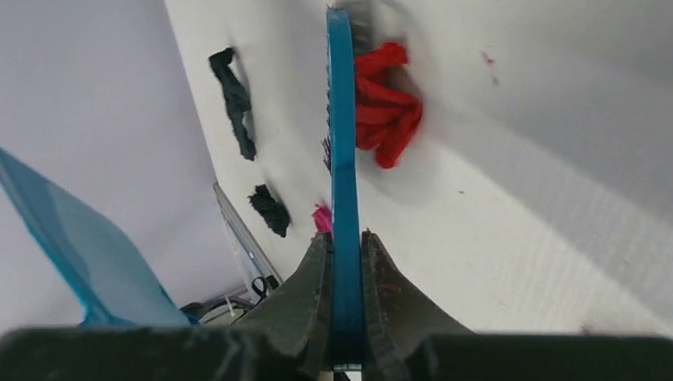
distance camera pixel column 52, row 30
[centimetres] 54 centimetres
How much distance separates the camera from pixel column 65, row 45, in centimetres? 56 centimetres
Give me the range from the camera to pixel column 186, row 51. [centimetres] 55 centimetres
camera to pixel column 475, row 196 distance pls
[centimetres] 18 centimetres
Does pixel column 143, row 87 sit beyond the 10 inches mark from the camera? yes
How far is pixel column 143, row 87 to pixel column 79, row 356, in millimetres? 665 millimetres
